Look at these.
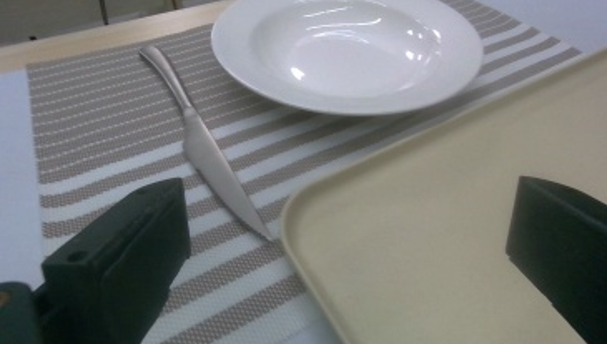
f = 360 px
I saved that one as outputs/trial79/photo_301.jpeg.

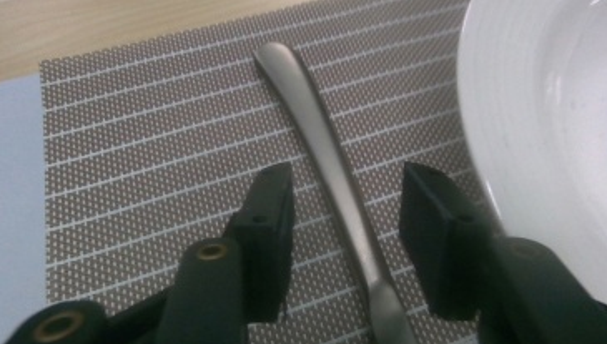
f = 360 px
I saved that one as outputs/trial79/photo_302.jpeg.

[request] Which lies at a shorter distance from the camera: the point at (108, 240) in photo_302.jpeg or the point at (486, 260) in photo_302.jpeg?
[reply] the point at (486, 260) in photo_302.jpeg
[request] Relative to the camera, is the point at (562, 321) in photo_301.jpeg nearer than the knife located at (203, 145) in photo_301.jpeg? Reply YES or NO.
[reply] YES
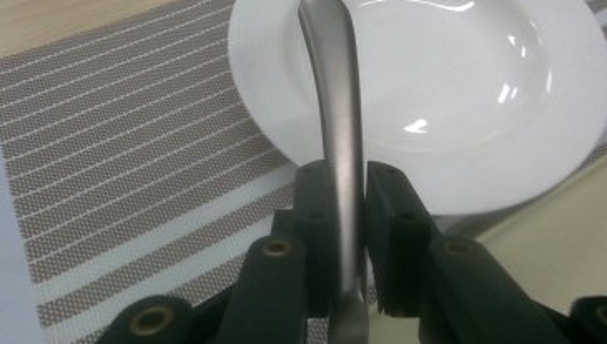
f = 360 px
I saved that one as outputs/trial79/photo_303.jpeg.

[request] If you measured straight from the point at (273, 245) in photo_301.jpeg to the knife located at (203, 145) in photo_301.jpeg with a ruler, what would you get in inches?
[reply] about 3.5 inches
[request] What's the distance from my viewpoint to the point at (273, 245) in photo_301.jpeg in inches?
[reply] about 7.7 inches
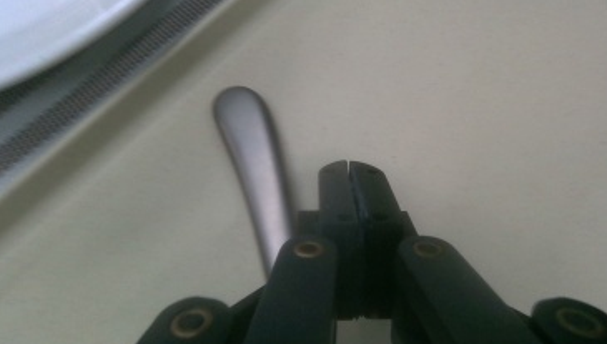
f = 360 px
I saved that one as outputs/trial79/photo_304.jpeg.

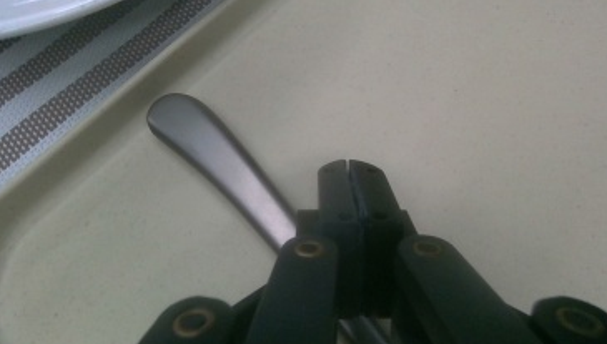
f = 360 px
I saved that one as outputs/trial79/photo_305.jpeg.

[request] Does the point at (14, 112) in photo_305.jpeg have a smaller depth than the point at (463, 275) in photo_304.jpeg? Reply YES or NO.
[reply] NO
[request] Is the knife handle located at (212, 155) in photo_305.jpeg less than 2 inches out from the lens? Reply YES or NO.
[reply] NO
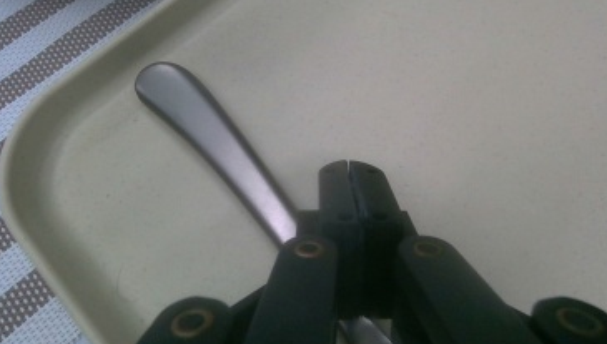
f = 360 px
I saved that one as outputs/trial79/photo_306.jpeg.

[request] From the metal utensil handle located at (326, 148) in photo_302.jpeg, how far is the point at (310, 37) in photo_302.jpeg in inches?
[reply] about 2.2 inches
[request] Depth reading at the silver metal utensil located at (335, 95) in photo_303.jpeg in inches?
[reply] about 3.9 inches
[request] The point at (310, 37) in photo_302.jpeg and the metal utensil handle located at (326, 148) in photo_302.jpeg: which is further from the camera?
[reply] the point at (310, 37) in photo_302.jpeg
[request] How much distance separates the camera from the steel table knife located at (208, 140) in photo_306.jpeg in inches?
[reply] about 4.7 inches
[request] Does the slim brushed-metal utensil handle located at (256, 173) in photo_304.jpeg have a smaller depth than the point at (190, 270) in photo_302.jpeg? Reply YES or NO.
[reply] NO
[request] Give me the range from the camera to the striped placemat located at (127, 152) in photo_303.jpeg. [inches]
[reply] about 8.2 inches
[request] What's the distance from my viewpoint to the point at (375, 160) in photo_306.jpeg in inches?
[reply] about 4.7 inches
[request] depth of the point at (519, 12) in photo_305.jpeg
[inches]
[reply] about 5.2 inches
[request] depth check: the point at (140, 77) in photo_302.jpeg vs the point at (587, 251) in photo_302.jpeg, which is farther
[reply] the point at (140, 77) in photo_302.jpeg
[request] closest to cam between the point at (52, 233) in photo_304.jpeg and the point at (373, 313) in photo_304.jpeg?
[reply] the point at (373, 313) in photo_304.jpeg
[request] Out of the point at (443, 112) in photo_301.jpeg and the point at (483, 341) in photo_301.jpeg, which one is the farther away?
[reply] the point at (443, 112) in photo_301.jpeg
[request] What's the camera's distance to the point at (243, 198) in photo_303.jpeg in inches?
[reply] about 7.7 inches
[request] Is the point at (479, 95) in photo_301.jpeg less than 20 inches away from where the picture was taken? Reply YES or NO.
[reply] YES
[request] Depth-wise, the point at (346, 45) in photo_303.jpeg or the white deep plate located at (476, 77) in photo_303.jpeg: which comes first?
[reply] the point at (346, 45) in photo_303.jpeg
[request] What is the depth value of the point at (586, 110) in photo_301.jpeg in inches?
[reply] about 10.7 inches
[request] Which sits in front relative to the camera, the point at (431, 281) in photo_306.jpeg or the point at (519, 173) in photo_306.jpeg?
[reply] the point at (431, 281) in photo_306.jpeg
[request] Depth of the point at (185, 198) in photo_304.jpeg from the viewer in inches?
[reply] about 4.6 inches
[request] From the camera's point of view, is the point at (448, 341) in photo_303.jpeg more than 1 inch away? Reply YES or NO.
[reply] YES
